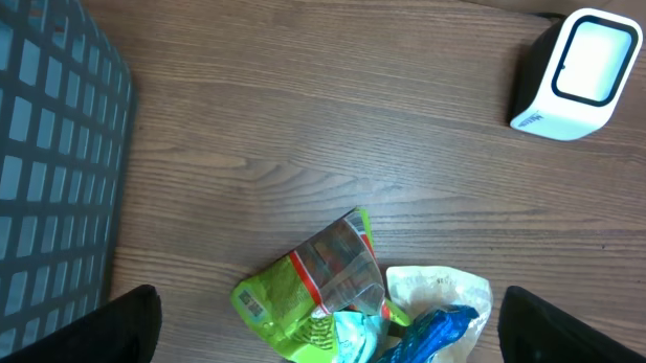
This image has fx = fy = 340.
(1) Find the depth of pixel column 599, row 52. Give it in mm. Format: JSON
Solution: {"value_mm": 358}
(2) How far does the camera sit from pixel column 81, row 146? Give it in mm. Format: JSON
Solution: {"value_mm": 278}
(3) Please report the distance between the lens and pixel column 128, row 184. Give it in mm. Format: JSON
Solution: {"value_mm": 391}
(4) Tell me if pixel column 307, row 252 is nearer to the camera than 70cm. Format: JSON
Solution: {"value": true}
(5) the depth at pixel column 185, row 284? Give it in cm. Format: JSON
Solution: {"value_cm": 38.2}
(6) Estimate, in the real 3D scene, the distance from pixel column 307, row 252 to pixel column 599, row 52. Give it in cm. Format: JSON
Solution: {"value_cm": 37.8}
